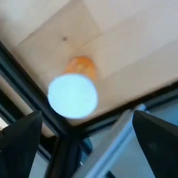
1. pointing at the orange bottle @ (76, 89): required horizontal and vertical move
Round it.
0 cm to the left / 1 cm up
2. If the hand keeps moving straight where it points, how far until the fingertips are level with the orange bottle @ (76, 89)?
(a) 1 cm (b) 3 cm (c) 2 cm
b
